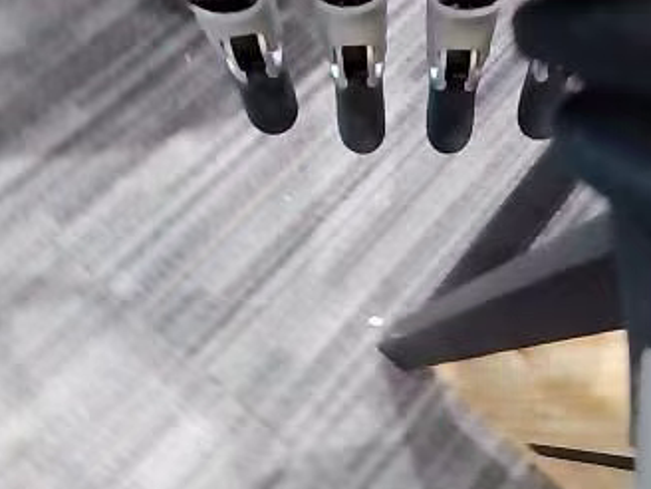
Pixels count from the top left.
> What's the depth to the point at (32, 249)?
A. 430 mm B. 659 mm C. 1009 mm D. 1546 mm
B
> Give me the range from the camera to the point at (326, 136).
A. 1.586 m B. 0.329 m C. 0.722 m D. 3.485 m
C
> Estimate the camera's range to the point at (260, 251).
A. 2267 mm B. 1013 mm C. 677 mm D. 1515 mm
C
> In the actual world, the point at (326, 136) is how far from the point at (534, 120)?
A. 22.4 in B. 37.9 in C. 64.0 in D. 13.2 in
A
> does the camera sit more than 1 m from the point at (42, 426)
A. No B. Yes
A
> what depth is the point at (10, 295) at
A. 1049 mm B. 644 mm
B
